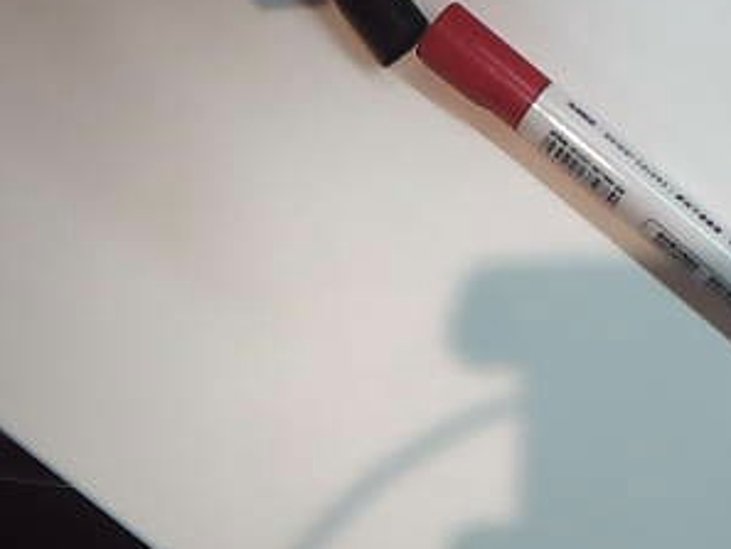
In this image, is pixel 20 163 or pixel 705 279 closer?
pixel 705 279

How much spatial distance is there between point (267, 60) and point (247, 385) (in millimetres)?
82

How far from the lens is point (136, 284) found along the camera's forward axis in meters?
0.296

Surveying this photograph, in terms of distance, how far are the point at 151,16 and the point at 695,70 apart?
0.452 ft

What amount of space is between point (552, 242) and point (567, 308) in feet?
0.057

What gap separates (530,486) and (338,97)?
0.110 meters

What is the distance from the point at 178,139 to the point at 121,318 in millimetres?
48

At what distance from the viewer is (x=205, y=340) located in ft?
0.961

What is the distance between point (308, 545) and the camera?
0.286m

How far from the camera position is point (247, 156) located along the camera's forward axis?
0.295 m

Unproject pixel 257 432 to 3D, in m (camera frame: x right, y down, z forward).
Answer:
(-0.028, 0.040, 0.290)

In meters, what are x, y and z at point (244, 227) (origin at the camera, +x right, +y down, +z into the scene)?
(-0.030, -0.011, 0.294)

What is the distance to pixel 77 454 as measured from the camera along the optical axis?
29.4 cm

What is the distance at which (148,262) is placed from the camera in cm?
29.6

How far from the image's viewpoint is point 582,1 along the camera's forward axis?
0.289 metres

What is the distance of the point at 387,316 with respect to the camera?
28.9 cm

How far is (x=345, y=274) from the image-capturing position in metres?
0.290

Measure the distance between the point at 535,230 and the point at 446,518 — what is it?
0.254ft

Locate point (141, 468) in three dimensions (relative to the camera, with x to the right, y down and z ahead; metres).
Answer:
(-0.057, 0.050, 0.292)
